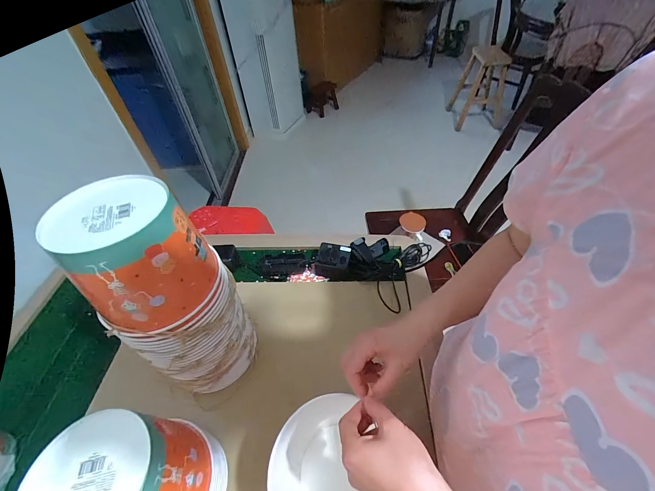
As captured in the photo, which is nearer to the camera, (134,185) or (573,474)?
(573,474)

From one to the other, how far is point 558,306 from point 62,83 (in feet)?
4.986

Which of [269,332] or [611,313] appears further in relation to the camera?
[269,332]

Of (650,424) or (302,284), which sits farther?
(302,284)

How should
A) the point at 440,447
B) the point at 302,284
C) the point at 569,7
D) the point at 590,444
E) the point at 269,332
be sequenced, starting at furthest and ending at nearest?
the point at 569,7 > the point at 302,284 > the point at 269,332 > the point at 440,447 > the point at 590,444

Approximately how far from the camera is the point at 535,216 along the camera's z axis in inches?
11.29

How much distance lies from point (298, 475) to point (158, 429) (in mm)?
213

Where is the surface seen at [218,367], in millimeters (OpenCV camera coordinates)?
(-180, 200, 485)

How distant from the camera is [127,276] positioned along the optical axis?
1.011 feet

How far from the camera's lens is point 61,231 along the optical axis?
303 millimetres

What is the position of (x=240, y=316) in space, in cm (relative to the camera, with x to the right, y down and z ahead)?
(-14.6, 11.9, 49.6)

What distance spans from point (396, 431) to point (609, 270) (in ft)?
0.700

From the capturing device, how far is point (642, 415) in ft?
0.546

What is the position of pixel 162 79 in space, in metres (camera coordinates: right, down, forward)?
(-1.113, -1.121, 1.992)

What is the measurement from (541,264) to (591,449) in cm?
13.4

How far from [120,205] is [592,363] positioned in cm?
45.6

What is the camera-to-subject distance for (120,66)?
2.049 m

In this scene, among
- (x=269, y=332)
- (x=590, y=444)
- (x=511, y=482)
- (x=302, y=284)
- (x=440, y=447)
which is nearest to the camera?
(x=590, y=444)

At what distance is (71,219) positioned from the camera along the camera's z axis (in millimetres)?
321

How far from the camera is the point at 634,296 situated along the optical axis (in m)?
0.181

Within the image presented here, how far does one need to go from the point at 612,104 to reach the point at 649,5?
2412 mm

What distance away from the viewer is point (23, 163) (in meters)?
1.217

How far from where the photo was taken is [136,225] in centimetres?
31.2
